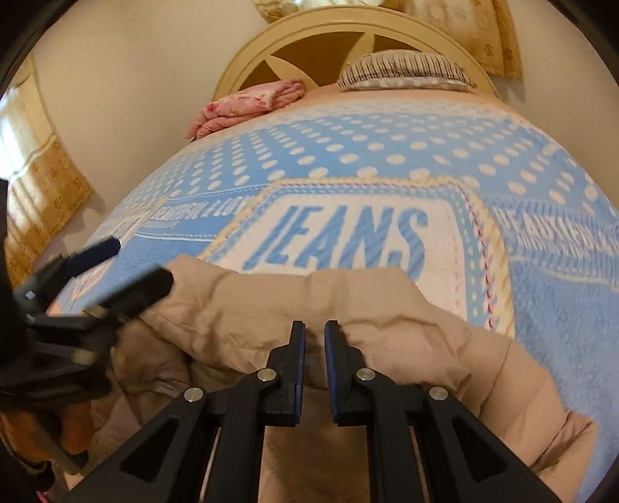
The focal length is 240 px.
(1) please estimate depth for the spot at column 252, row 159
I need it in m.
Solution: 0.454 metres
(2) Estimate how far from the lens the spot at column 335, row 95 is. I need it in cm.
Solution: 81.7 centimetres
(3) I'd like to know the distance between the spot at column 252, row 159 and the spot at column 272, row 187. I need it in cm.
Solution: 17.2 centimetres
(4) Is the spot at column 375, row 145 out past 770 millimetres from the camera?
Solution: No
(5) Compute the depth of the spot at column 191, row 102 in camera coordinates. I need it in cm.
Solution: 135.4 centimetres
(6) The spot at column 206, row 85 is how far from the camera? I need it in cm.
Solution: 122.9 centimetres
